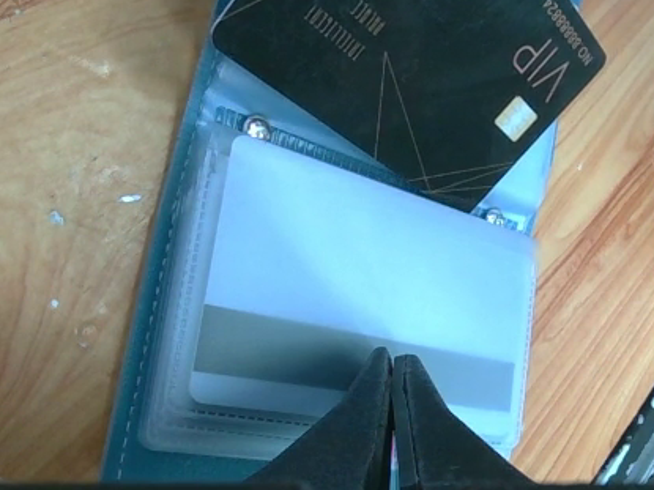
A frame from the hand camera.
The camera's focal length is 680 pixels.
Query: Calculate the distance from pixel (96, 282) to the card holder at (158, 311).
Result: Just about 1.3 cm.
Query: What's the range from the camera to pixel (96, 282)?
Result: Roughly 13.9 cm from the viewpoint.
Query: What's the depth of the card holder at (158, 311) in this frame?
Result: It's roughly 13.8 cm from the lens.
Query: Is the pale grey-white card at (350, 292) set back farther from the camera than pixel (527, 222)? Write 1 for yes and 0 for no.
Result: 0
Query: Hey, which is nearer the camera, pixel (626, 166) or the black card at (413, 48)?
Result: The black card at (413, 48) is in front.
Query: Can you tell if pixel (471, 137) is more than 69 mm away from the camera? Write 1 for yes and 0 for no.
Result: 1
